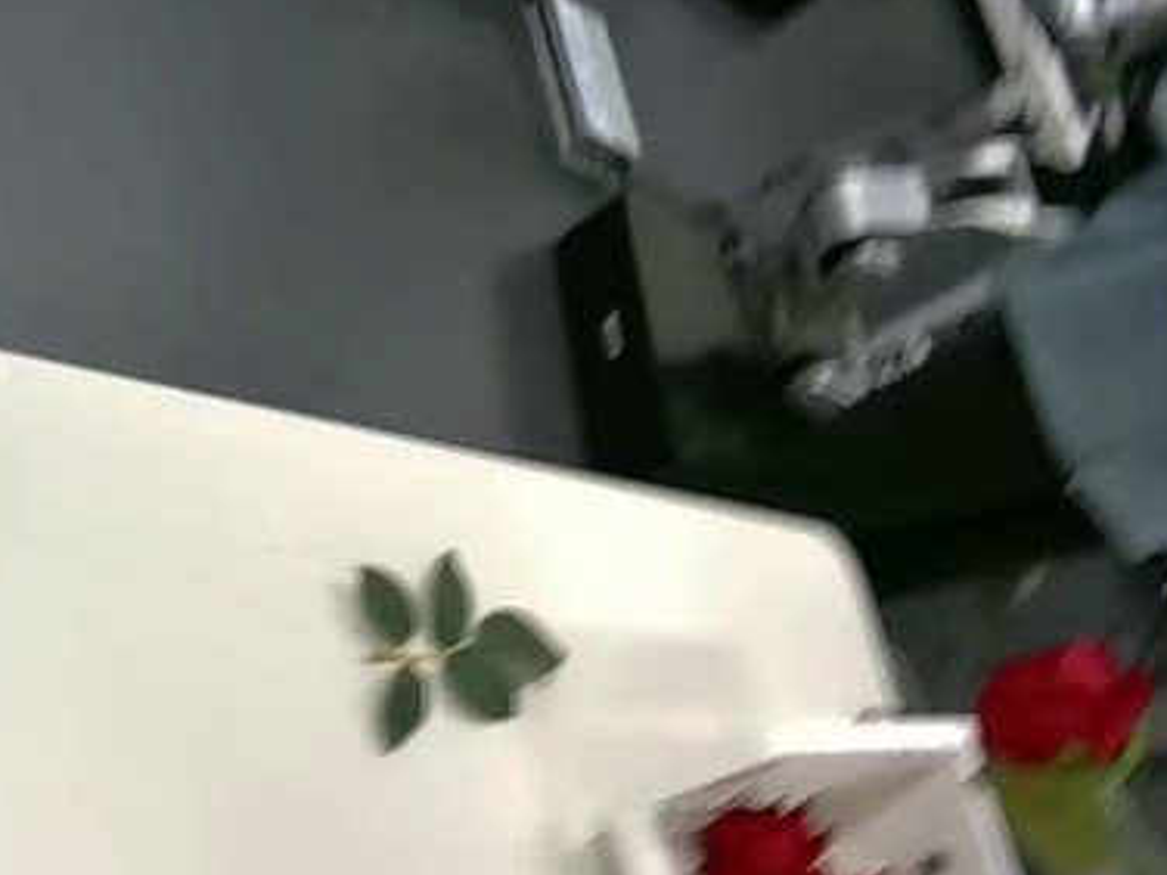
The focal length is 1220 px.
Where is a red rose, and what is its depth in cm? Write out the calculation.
Pixel: (746, 864)
Endpoints: (702, 864), (817, 864)
Size in pixels = 817 - 702 = 115 px
Actual size ~ 6.4 cm
Distance from the camera = focal length * actual size / size in pixels = 1220 * 6.4 / 115 = 67.9 cm
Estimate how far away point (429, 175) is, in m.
2.185
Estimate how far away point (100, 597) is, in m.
0.506
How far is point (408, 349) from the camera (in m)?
1.968
